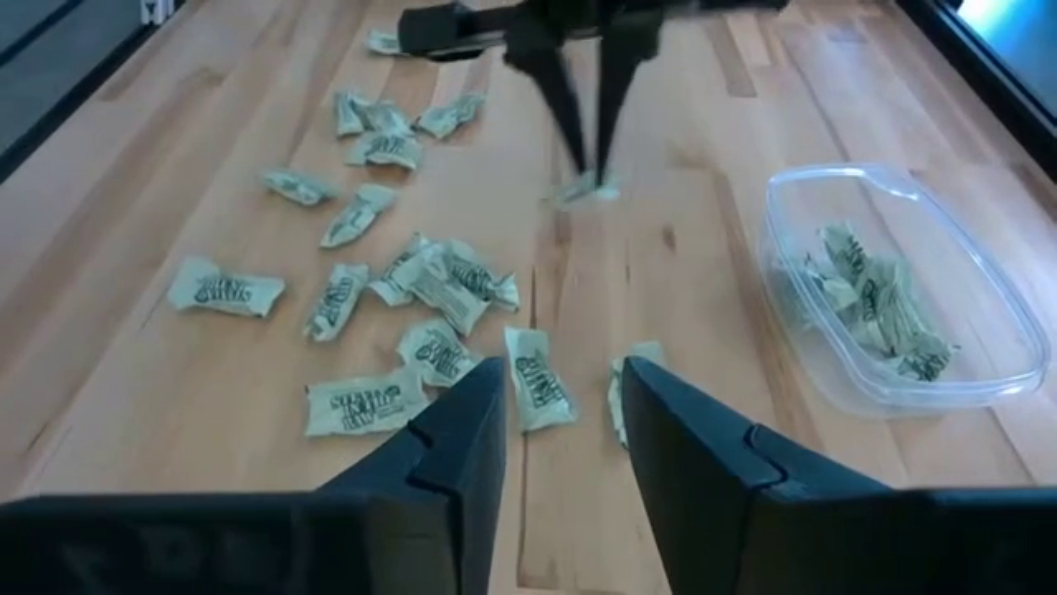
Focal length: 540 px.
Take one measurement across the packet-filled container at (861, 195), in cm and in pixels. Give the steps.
Actual span ≈ 17.6 cm
Edges: (786, 171), (970, 405)
Apparent span = sqrt((970 - 786)^2 + (405 - 171)^2) = 298 px
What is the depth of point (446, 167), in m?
0.372
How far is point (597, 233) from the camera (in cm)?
33.4
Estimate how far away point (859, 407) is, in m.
0.262
